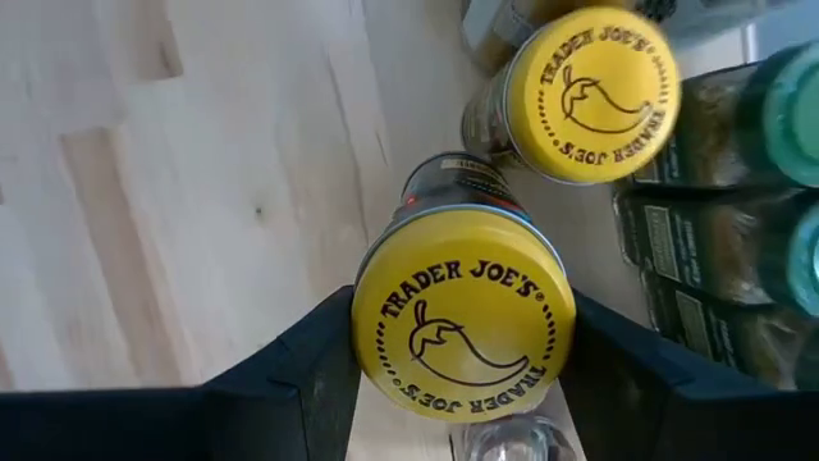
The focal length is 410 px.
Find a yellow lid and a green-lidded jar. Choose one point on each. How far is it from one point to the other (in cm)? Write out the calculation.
Yellow lid: at (465, 301), depth ≈ 8.3 cm
Green-lidded jar: at (744, 142), depth ≈ 13.2 cm
Gap across the image ≈ 10.5 cm
Depth gap = 13.2 - 8.3 = 4.9 cm
Distance = √(gap across the image² + depth gap²) = √(10.5² + 4.9²) = 11.6 cm
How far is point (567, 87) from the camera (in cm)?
8.4
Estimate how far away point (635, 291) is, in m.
0.24
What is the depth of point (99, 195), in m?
0.26
